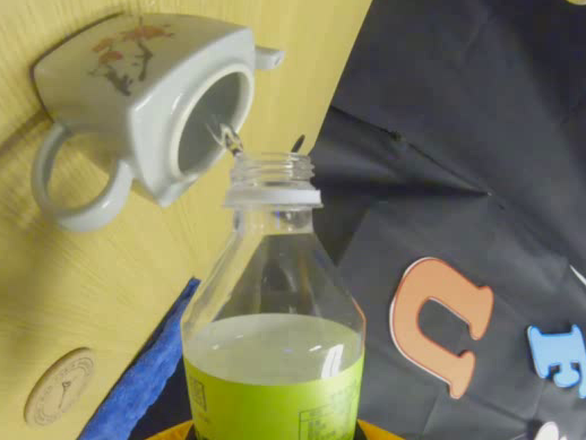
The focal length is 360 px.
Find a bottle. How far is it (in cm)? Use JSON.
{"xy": [272, 328], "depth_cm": 10.1}
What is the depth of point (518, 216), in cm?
100.4
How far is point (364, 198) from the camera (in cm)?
87.5
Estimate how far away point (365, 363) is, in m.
0.69
